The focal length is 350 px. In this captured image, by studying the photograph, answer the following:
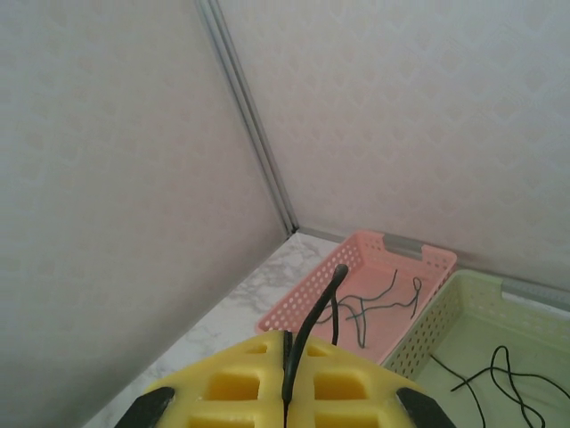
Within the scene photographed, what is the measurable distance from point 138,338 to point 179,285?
0.135 metres

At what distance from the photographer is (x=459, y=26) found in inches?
17.20

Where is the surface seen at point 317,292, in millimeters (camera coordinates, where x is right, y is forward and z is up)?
(60, 657, -141)

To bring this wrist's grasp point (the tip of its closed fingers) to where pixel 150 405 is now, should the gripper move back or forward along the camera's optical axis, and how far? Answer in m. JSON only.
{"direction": "back", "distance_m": 0.034}

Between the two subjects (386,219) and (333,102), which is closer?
(333,102)

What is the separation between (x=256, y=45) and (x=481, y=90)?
1.416ft

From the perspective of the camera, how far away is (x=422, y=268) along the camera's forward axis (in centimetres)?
61.8

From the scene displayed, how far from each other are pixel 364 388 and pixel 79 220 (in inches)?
26.48

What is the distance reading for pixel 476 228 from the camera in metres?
0.598

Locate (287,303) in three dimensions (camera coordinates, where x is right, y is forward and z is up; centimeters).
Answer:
(0.4, 61.3, -15.1)

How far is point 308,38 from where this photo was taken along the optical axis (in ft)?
1.973

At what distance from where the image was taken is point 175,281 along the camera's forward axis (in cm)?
77.8

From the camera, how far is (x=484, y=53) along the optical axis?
43.6cm

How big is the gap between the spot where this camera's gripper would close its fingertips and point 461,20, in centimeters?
49.0

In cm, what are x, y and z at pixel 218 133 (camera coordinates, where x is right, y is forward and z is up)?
(-15.1, 79.6, 18.9)

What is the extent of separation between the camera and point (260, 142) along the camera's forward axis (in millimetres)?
855

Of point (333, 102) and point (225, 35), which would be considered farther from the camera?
point (225, 35)

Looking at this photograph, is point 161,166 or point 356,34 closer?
point 356,34

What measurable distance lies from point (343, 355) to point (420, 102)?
0.535m

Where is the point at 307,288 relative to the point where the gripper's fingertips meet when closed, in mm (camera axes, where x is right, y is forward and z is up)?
(41, 546, -95)

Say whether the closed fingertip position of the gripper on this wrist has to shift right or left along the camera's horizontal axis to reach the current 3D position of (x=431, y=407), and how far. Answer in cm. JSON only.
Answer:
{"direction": "right", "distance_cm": 2.4}

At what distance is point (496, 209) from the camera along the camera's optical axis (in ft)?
1.811

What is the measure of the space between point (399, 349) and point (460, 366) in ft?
0.348

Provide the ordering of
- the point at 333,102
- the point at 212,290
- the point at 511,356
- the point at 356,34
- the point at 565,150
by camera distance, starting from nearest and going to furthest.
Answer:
the point at 565,150, the point at 511,356, the point at 356,34, the point at 333,102, the point at 212,290

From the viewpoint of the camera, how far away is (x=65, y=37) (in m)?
0.563

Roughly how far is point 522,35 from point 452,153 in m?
0.182

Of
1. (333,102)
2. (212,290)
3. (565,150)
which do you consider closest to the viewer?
(565,150)
